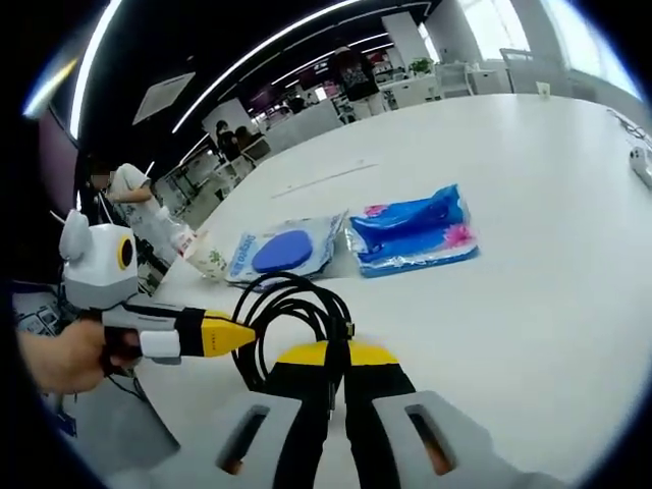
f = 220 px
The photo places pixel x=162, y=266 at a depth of 0.656 meters.
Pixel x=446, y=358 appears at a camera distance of 0.131 meters.
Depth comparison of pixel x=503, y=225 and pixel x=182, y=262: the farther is pixel x=182, y=262.
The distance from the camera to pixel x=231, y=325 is 0.147 meters.
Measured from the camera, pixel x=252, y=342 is 0.158 meters away.
